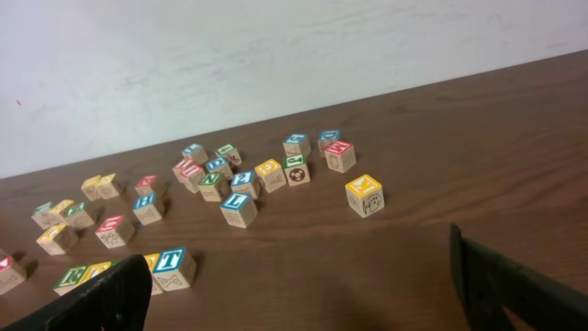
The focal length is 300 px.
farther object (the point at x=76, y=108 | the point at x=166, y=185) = the point at x=76, y=108
